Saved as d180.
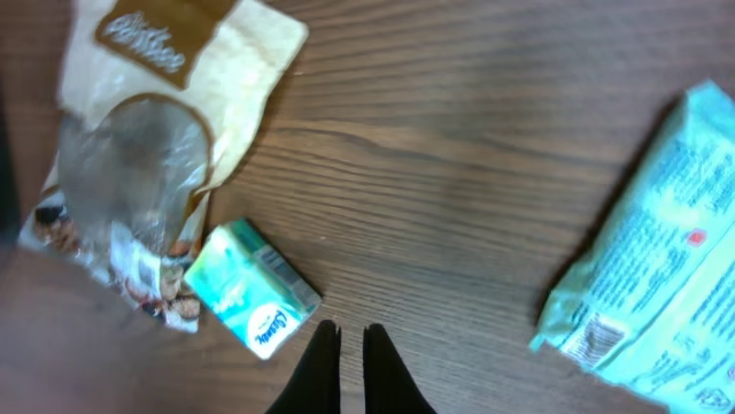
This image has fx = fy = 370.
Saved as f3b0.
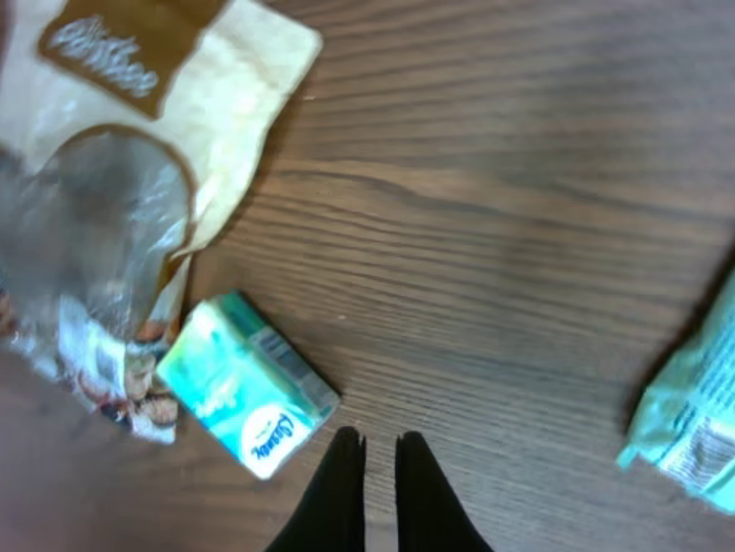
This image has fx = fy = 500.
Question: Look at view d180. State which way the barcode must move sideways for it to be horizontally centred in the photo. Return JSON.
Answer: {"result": "left"}

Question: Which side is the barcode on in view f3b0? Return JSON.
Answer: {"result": "right"}

